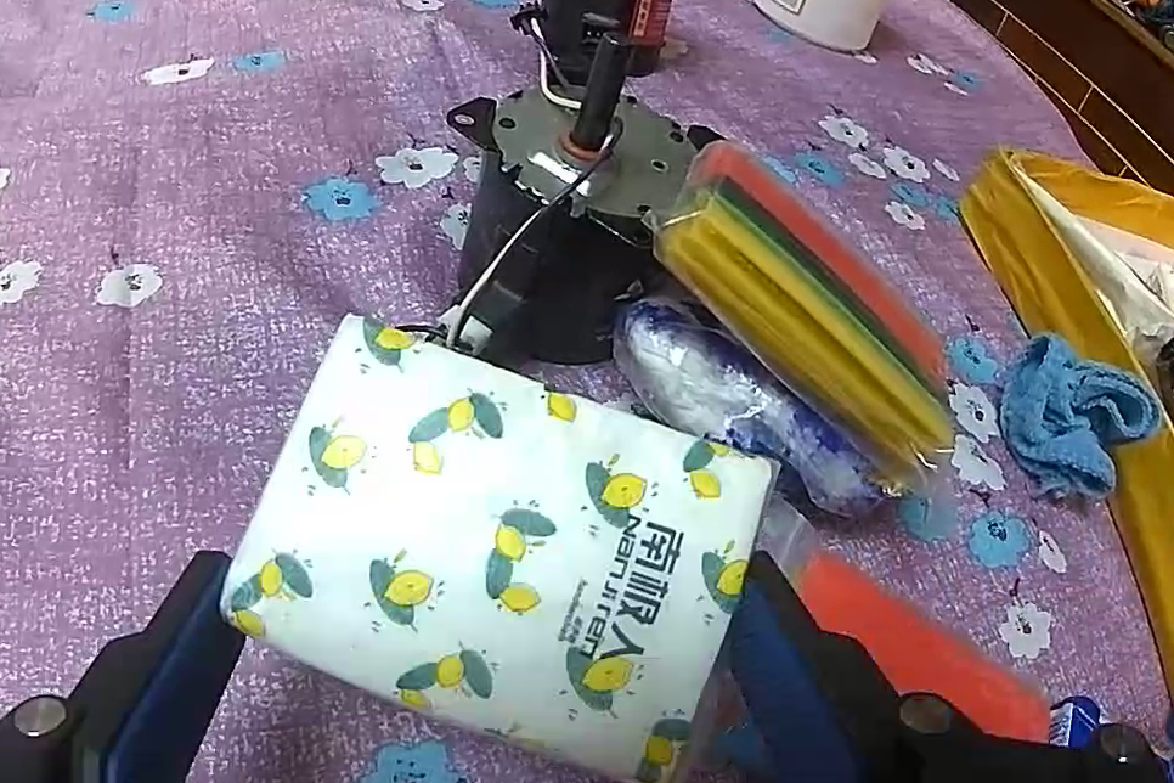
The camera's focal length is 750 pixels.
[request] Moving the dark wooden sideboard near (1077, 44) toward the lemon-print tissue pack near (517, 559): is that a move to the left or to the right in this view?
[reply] left
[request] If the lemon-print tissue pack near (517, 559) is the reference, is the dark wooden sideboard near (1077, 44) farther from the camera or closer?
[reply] farther
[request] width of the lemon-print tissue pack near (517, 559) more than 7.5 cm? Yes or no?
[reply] no
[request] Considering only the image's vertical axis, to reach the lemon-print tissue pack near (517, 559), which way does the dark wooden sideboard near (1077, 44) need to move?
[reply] down
